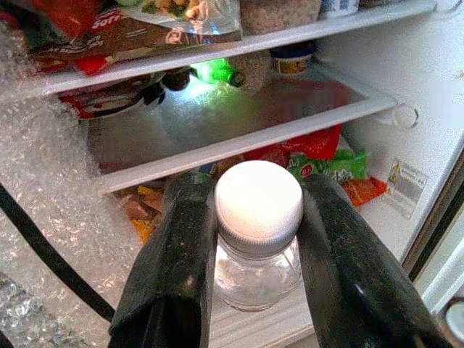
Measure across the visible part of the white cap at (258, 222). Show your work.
Real span ≈ 2.9 cm
Edge pixels: (258, 161), (258, 256)
Span in pixels = 256 − 161 = 95 px
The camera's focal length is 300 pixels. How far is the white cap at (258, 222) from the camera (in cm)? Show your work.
Depth = focal length × real span ÷ span in pixels = 300 × 2.9 ÷ 95 = 9.2 cm
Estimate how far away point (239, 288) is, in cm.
11.0
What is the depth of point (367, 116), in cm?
47.4
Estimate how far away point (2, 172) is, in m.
0.161
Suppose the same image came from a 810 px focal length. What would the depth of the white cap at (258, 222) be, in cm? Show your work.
Depth = focal length × real span ÷ span in pixels = 810 × 2.9 ÷ 95 = 24.7 cm
